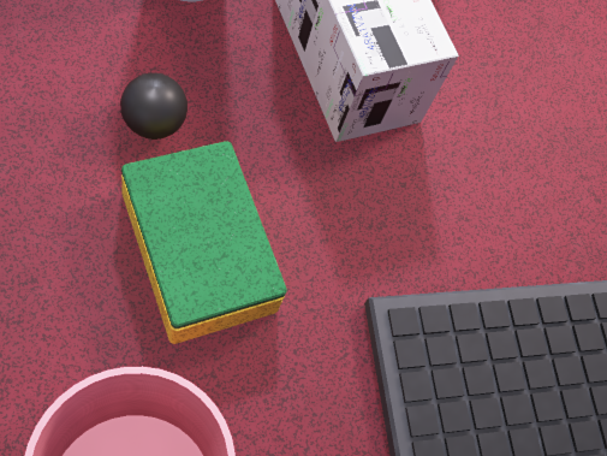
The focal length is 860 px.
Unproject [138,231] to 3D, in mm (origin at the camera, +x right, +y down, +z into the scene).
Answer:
(-92, 2, 484)

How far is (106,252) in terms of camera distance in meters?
0.50

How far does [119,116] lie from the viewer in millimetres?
537

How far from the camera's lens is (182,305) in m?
0.46

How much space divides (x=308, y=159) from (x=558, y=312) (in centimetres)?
18.1

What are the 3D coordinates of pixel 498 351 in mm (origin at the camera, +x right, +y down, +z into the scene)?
(113, 72, 497)

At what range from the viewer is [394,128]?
0.57m

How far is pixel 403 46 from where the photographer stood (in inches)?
19.78

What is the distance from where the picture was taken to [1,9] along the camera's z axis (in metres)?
0.55

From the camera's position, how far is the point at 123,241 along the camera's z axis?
503 mm

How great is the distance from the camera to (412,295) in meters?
0.51

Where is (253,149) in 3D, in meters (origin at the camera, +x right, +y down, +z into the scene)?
(-0.032, -0.049, 0.544)

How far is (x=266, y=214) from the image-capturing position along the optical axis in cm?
52.6
